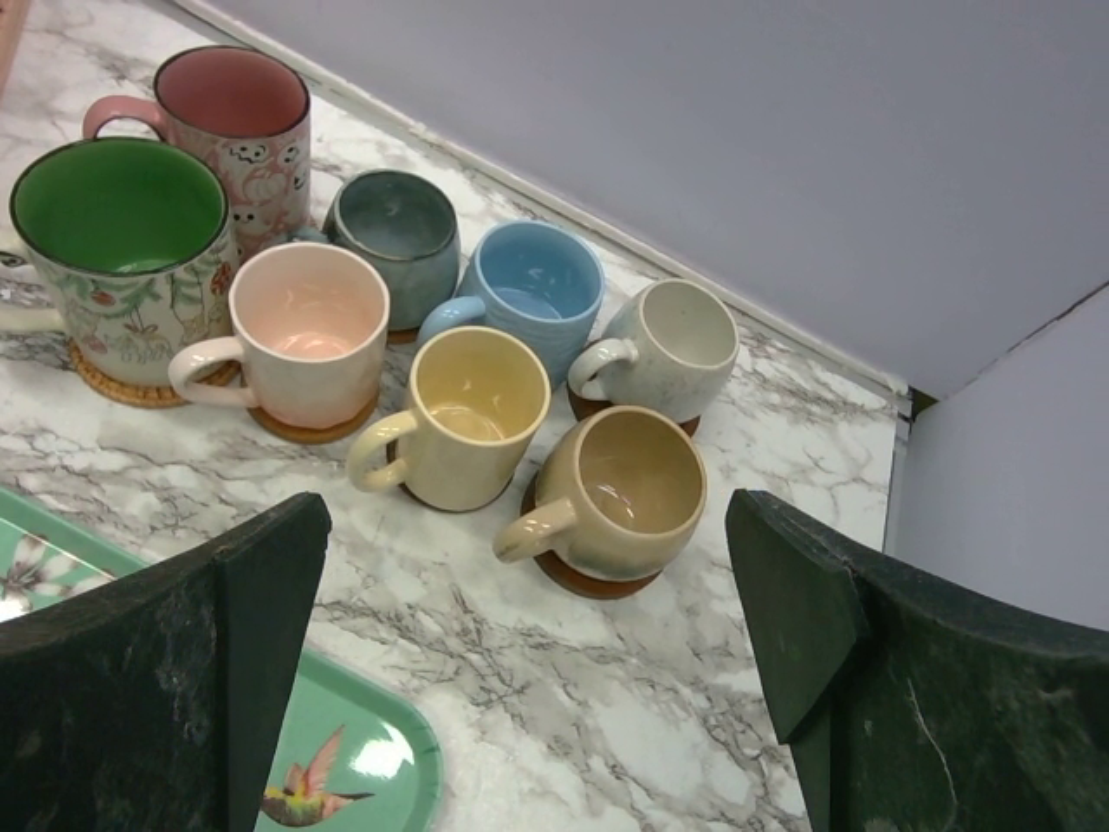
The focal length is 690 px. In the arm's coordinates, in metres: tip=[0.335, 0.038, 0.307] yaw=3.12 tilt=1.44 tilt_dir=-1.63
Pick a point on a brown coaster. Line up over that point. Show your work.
Brown coaster: at (129, 394)
Where the gripper would land: (394, 710)
Gap right in the picture ≈ -0.183 m
Gap up in the picture ≈ 0.178 m
Picture right, in the arm's axes = (cos(yaw), sin(yaw)) = (cos(3.12), sin(3.12)) = (-1.000, 0.022)
Picture up, in the arm's axes = (-sin(yaw), cos(yaw)) = (-0.022, -1.000)
Move = gap right × picture right + gap up × picture up = -0.183 × (-1.000, 0.022) + 0.178 × (-0.022, -1.000) = (0.179, -0.182) m
Target = tip + move = (0.335, 0.038) + (0.179, -0.182) = (0.514, -0.144) m
Distance to move = √(0.179² + (-0.182)²) = 0.255 m
Lined up already (within 0.02 m)? 0.255 ≥ 0.02, so no
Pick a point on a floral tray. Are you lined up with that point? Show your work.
Floral tray: at (356, 746)
Where the gripper would land: (394, 710)
Gap right in the picture ≈ -0.018 m
Gap up in the picture ≈ -0.017 m
Picture right, in the arm's axes = (cos(yaw), sin(yaw)) = (cos(3.12), sin(3.12)) = (-1.000, 0.022)
Picture up, in the arm's axes = (-sin(yaw), cos(yaw)) = (-0.022, -1.000)
Move = gap right × picture right + gap up × picture up = -0.018 × (-1.000, 0.022) + (-0.017) × (-0.022, -1.000) = (0.018, 0.017) m
Target = tip + move = (0.335, 0.038) + (0.018, 0.017) = (0.353, 0.055) m
Distance to move = √(0.018² + 0.017²) = 0.025 m
Lined up (within 0.02 m)? 0.025 ≥ 0.02, so no
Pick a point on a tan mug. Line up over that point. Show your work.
Tan mug: at (621, 486)
Where the gripper would land: (394, 710)
Gap right in the picture ≈ 0.134 m
Gap up in the picture ≈ 0.143 m
Picture right, in the arm's axes = (cos(yaw), sin(yaw)) = (cos(3.12), sin(3.12)) = (-1.000, 0.022)
Picture up, in the arm's axes = (-sin(yaw), cos(yaw)) = (-0.022, -1.000)
Move = gap right × picture right + gap up × picture up = 0.134 × (-1.000, 0.022) + 0.143 × (-0.022, -1.000) = (-0.137, -0.140) m
Target = tip + move = (0.335, 0.038) + (-0.137, -0.140) = (0.198, -0.102) m
Distance to move = √((-0.137)² + (-0.140)²) = 0.196 m
Lined up already (within 0.02 m)? 0.196 ≥ 0.02, so no
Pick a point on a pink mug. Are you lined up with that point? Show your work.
Pink mug: at (229, 104)
Where the gripper would land: (394, 710)
Gap right in the picture ≈ -0.153 m
Gap up in the picture ≈ 0.345 m
Picture right, in the arm's axes = (cos(yaw), sin(yaw)) = (cos(3.12), sin(3.12)) = (-1.000, 0.022)
Picture up, in the arm's axes = (-sin(yaw), cos(yaw)) = (-0.022, -1.000)
Move = gap right × picture right + gap up × picture up = -0.153 × (-1.000, 0.022) + 0.345 × (-0.022, -1.000) = (0.145, -0.348) m
Target = tip + move = (0.335, 0.038) + (0.145, -0.348) = (0.480, -0.310) m
Distance to move = √(0.145² + (-0.348)²) = 0.377 m
Lined up (within 0.02 m)? 0.377 ≥ 0.02, so no
